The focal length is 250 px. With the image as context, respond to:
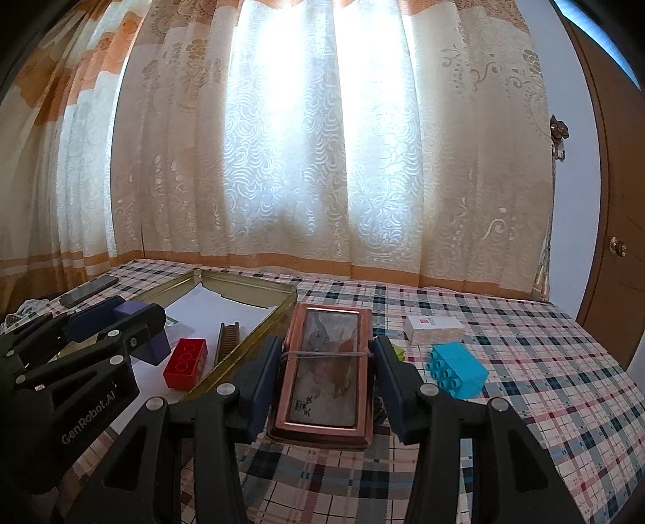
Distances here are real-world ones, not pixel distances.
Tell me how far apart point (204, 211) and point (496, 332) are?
64.5 cm

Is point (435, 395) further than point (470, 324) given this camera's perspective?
No

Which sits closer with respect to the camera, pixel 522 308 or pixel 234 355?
pixel 234 355

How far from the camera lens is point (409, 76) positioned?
0.340m

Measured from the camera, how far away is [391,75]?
0.345 metres

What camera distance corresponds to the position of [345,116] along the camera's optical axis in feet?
1.326

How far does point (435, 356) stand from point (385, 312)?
0.510 feet

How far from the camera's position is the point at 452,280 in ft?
1.598

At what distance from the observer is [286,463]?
0.479 feet

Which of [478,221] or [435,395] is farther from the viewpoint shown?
[478,221]

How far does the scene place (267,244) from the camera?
555 millimetres

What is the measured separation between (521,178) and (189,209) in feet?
2.506

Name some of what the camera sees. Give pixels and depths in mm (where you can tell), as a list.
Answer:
- small red plastic building brick [186, 363]: 205 mm
- small white cardboard box [433, 329]: 296 mm
- painted lid [325, 371]: 104 mm
- plaid tablecloth [524, 403]
- light blue studded building brick [458, 369]: 212 mm

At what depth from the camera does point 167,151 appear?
470 mm

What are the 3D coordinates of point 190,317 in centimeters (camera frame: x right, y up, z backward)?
(-19.8, -5.9, -32.0)

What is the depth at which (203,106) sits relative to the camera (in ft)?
1.345

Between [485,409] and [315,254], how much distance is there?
1.569 feet

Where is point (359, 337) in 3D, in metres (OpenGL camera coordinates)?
(0.017, -0.029, -0.118)
